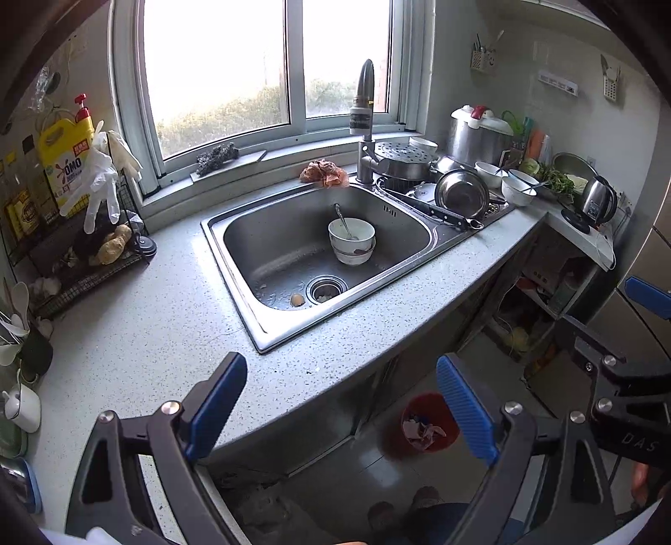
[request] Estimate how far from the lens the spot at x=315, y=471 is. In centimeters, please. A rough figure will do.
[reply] I'd say 76 centimeters.
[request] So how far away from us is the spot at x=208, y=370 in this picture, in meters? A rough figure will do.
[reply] The depth is 0.29 meters.
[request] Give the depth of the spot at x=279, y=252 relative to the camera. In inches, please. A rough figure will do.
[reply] I'd estimate 28 inches.
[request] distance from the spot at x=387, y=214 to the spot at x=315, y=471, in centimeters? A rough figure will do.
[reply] 92 centimeters
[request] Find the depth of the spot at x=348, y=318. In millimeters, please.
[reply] 356 millimeters from the camera.
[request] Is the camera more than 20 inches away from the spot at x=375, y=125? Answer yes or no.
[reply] yes
